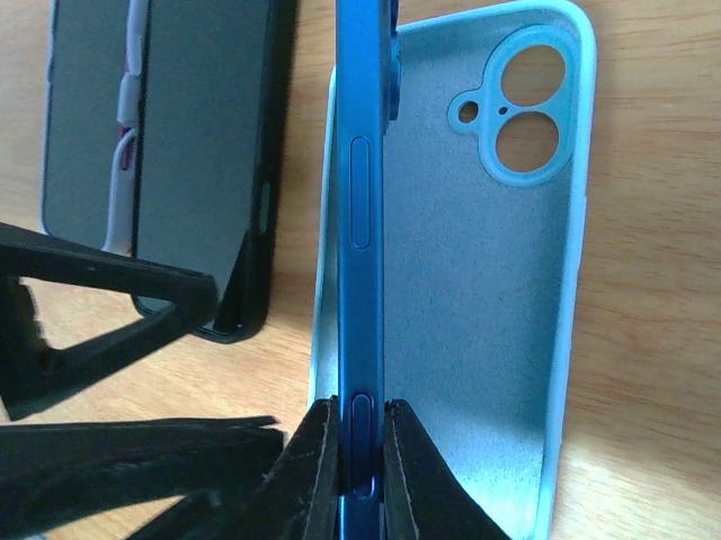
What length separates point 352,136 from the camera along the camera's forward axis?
0.070 metres

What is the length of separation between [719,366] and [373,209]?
0.090 meters

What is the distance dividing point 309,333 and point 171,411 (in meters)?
0.090

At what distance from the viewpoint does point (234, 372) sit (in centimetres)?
18.0

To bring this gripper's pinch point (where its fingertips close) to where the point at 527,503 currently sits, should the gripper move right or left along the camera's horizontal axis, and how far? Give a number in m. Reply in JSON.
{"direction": "right", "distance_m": 0.046}

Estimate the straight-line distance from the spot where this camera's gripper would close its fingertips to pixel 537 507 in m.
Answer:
0.061

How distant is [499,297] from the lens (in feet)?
0.405

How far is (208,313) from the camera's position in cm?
15.9

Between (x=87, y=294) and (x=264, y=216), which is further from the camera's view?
(x=87, y=294)

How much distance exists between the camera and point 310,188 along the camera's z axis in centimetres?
15.8

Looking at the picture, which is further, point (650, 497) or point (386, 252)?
point (386, 252)

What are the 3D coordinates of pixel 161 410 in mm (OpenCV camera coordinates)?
(-92, 67, 206)

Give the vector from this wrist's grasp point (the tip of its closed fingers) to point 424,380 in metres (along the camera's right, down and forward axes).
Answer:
(0.020, 0.001, 0.039)

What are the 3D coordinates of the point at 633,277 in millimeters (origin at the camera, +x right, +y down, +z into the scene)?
(68, 3, 108)

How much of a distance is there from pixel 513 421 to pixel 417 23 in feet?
0.389

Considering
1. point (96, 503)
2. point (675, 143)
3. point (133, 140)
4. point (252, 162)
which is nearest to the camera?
point (96, 503)

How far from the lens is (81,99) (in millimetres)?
215

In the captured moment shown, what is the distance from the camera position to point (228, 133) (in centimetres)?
16.4

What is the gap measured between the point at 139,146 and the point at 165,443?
0.153 m

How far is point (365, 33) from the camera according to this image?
0.069 meters

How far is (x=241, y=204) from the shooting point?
0.530ft

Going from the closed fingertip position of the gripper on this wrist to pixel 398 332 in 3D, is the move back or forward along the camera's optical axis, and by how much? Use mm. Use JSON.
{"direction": "forward", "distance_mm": 43}

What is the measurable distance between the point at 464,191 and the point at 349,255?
0.067 meters

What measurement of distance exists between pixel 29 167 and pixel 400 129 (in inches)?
9.81

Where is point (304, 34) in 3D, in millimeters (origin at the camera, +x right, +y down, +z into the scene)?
(-19, -84, 158)

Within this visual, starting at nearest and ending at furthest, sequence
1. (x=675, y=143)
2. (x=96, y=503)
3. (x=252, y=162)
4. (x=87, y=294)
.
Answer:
1. (x=96, y=503)
2. (x=675, y=143)
3. (x=252, y=162)
4. (x=87, y=294)
